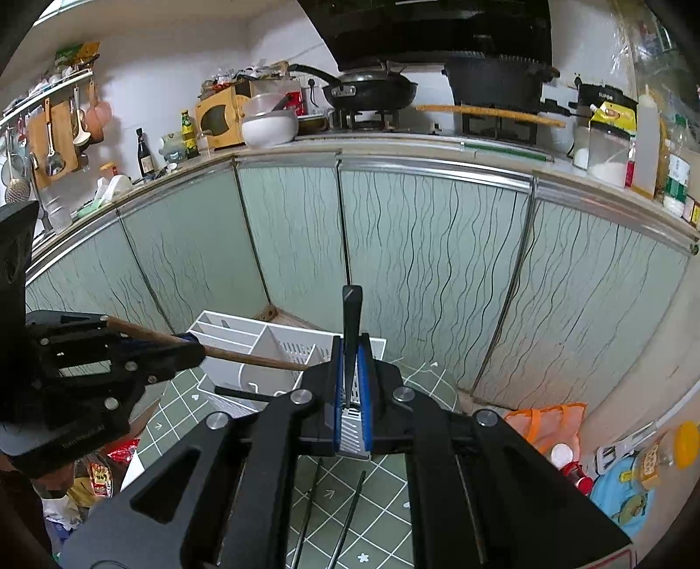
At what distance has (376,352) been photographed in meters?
0.26

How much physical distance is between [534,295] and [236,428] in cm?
59.9

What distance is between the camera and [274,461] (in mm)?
53

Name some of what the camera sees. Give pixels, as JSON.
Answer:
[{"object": "wooden utensil", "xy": [238, 357]}]

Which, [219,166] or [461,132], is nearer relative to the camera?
[461,132]

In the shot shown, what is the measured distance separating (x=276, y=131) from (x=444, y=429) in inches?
33.53

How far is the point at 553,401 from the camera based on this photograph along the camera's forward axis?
0.55 meters

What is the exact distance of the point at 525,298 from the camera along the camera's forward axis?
1.623 ft

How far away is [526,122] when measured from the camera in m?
0.54

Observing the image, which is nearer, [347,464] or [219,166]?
[347,464]

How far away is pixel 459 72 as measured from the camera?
0.53 meters

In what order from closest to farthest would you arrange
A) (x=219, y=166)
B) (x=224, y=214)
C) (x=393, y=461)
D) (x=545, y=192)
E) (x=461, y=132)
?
1. (x=393, y=461)
2. (x=545, y=192)
3. (x=461, y=132)
4. (x=219, y=166)
5. (x=224, y=214)

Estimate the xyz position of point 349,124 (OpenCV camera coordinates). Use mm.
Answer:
(8, -576, 874)

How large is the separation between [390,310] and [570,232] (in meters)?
0.54

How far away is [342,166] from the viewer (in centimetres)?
61.9

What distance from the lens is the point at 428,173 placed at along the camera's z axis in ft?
1.66

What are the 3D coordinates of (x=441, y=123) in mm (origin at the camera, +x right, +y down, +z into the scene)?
(380, -633, 907)

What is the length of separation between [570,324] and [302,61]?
61.21 inches
